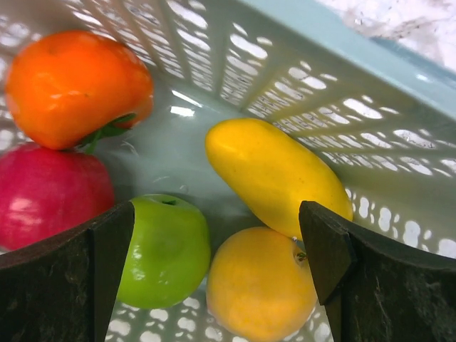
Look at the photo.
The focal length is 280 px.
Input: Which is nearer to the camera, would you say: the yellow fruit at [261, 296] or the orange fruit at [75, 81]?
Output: The orange fruit.
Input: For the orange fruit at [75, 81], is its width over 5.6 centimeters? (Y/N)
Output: Y.
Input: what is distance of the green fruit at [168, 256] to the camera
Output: Approximately 17.4 centimeters.
